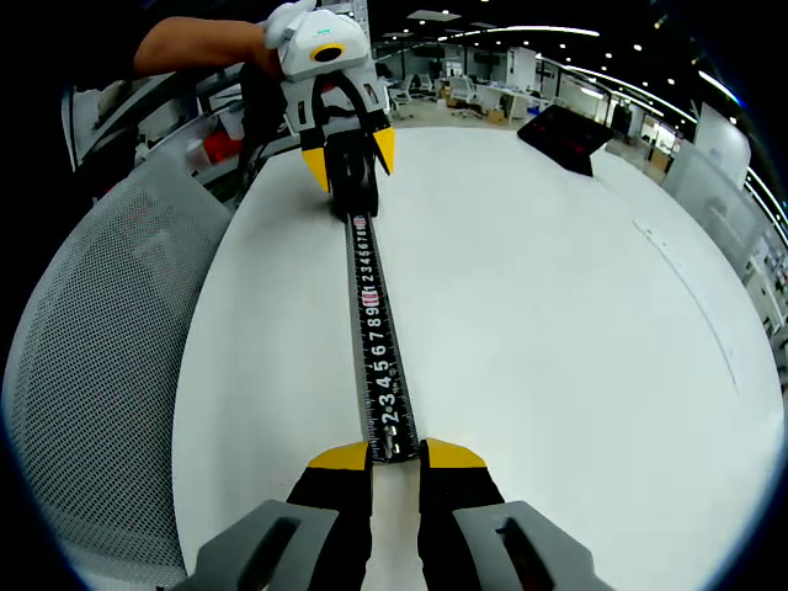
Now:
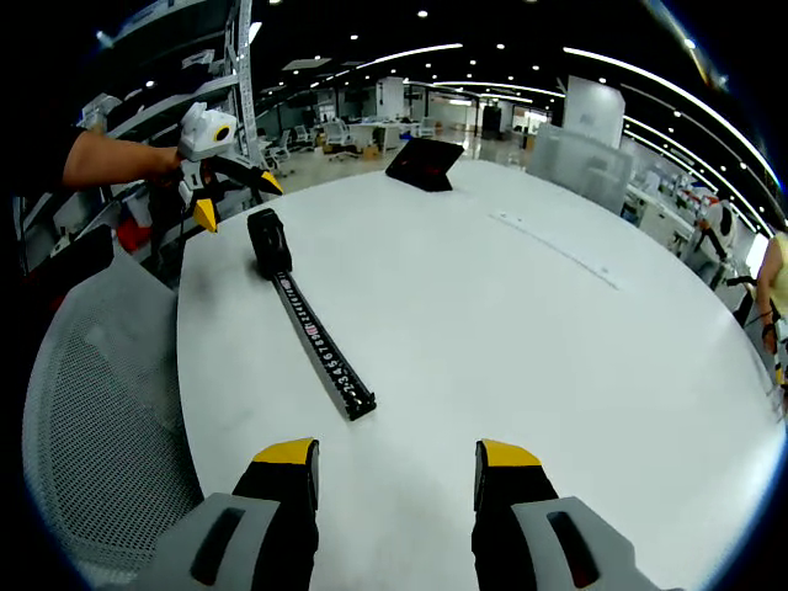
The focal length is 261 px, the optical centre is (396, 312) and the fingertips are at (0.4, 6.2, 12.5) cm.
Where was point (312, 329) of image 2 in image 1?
[371, 297]
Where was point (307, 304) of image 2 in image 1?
[378, 263]
